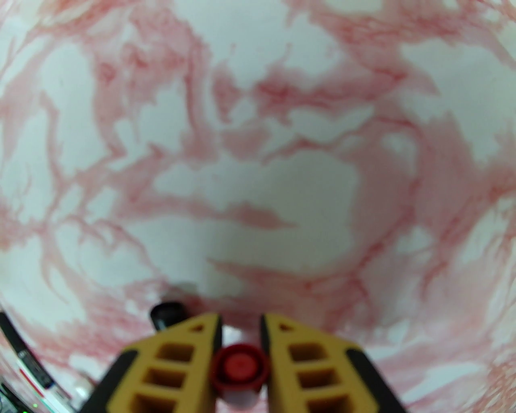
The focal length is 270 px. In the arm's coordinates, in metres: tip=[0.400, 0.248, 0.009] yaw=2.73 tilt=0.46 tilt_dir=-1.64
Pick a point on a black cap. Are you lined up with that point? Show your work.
Black cap: at (169, 312)
Spot straight below the gripper: (248, 328)
Offset right in the image ≈ -0.030 m
Offset up in the image ≈ 0.004 m
Image right, in the arm's axes = (cos(yaw), sin(yaw)) = (cos(2.73), sin(2.73)) = (-0.916, 0.400)
Image up, in the arm's axes = (-sin(yaw), cos(yaw)) = (-0.400, -0.916)
Move = offset right × image right + offset up × image up = -0.030 × (-0.916, 0.400) + 0.004 × (-0.400, -0.916) = (0.026, -0.016) m
Target = tip + move = (0.400, 0.248) + (0.026, -0.016) = (0.426, 0.232) m
Distance to move = √(0.026² + (-0.016)²) = 0.031 m
Lined up (within 0.02 m)? 0.031 ≥ 0.02, so no
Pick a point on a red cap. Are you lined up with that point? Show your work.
Red cap: at (240, 366)
Spot straight below the gripper: (248, 328)
Offset right in the image ≈ 0.001 m
Offset up in the image ≈ -0.002 m
Image right, in the arm's axes = (cos(yaw), sin(yaw)) = (cos(2.73), sin(2.73)) = (-0.916, 0.400)
Image up, in the arm's axes = (-sin(yaw), cos(yaw)) = (-0.400, -0.916)
Move = offset right × image right + offset up × image up = 0.001 × (-0.916, 0.400) + (-0.002) × (-0.400, -0.916) = (0.000, 0.002) m
Target = tip + move = (0.400, 0.248) + (0.000, 0.002) = (0.400, 0.250) m
Distance to move = √(0.000² + 0.002²) = 0.002 m
Lined up (within 0.02 m)? 0.002 < 0.02, so yes
